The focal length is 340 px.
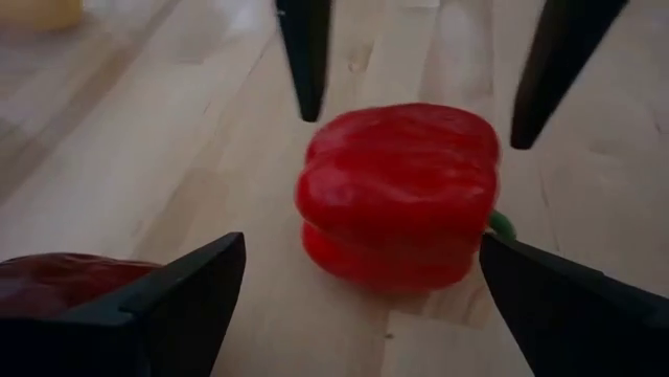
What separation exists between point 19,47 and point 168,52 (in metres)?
0.16

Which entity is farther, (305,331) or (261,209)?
(261,209)

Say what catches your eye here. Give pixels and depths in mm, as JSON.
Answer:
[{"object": "pepper", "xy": [397, 199], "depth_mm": 116}]

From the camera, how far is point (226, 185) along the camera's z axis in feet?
0.69

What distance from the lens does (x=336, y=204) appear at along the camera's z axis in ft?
0.40

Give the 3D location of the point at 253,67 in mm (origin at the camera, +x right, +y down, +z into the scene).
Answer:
(-69, -102, 277)

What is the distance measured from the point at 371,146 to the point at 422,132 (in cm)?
2.1

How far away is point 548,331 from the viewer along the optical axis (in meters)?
0.08

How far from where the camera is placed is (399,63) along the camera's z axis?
0.26 m

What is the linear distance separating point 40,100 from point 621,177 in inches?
16.62

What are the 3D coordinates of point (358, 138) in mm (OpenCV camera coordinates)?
(8, -21, 135)

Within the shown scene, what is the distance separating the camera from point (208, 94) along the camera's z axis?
0.861 feet

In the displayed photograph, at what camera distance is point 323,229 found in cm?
12.9

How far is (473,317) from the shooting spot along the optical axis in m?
0.15

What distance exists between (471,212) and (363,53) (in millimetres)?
200

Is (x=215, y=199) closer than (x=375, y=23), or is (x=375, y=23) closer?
(x=215, y=199)

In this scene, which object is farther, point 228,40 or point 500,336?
point 228,40

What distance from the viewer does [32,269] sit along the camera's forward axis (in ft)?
0.39
